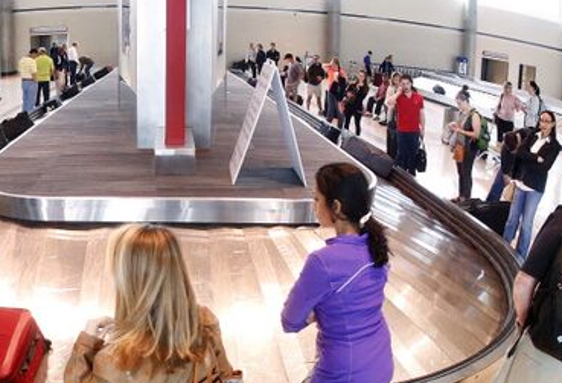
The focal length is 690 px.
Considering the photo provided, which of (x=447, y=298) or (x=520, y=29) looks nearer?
(x=447, y=298)

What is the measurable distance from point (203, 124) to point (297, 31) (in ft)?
81.2

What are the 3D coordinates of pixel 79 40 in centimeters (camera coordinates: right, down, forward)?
(-949, -711, 3180)

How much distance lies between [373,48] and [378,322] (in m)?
32.4

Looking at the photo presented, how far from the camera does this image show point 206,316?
94.7 inches

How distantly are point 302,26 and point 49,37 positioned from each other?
39.0 ft

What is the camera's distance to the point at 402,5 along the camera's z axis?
34565 mm

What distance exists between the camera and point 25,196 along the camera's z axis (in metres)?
6.49

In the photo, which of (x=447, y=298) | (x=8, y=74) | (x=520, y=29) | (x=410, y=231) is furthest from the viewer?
(x=520, y=29)

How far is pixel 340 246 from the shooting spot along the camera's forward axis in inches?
109

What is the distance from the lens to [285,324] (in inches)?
112

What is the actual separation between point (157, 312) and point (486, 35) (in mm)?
36618

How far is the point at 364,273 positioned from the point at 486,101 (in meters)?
21.8

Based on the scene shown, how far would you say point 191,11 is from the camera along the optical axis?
9496mm

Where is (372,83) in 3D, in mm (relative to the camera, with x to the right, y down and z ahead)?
(2517, -3092, 20811)

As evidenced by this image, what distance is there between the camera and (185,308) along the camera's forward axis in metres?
2.17

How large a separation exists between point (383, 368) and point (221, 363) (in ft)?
2.98

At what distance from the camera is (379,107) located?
1752 cm

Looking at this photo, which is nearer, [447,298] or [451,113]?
[447,298]

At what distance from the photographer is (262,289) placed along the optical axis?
5.56 m

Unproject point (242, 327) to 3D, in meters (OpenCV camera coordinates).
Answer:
(-0.29, 0.99, 5.03)

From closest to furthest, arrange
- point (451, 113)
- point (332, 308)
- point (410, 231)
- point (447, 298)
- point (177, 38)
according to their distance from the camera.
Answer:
point (332, 308) < point (447, 298) < point (410, 231) < point (177, 38) < point (451, 113)

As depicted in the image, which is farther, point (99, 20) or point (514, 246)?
point (99, 20)
